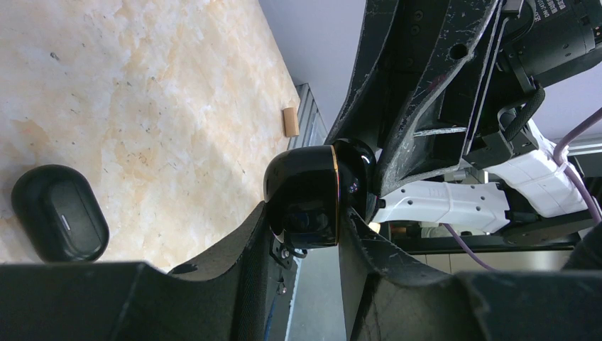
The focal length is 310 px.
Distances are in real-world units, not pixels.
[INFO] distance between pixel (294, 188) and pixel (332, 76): 59.7 cm.
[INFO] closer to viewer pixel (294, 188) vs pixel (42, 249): Pixel (294, 188).
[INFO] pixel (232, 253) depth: 8.5 cm.
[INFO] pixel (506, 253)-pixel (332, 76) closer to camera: Pixel (332, 76).
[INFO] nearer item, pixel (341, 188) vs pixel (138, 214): Pixel (341, 188).
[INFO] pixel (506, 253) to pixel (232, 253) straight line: 478.7 cm.
